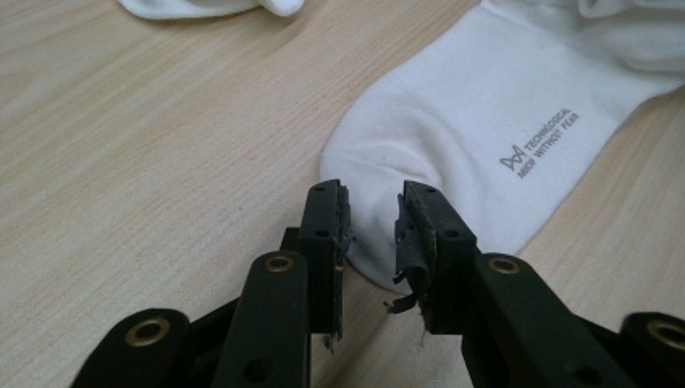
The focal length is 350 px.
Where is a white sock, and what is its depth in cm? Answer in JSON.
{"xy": [488, 120], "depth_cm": 13.8}
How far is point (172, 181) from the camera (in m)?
0.118
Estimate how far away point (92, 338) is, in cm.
9.6
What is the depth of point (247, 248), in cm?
11.0
